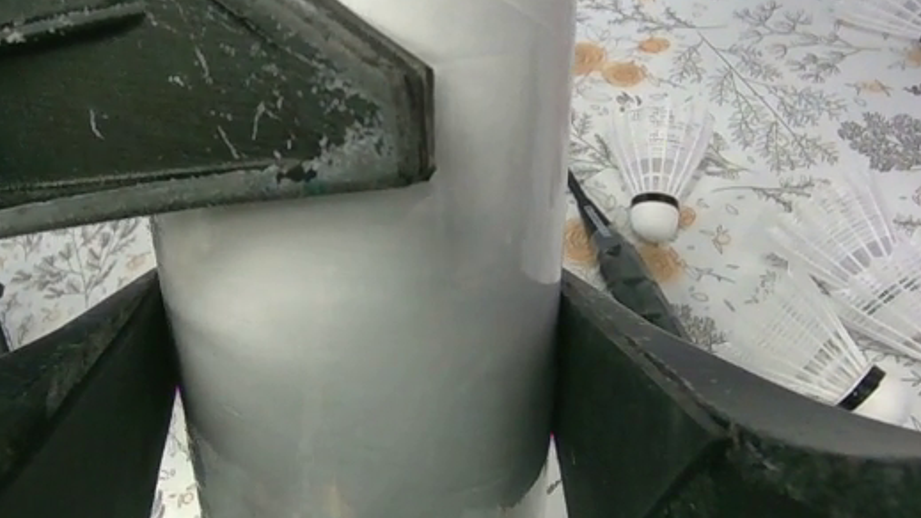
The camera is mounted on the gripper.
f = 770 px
the white shuttlecock near (655,130) forward offset from the jaw tips along the tool axis = 0.278 m.
gripper tip distance to the white tube near (362,306) = 0.050 m.
end effector lateral offset to the white shuttlecock near (655,130) = 0.196 m to the right.
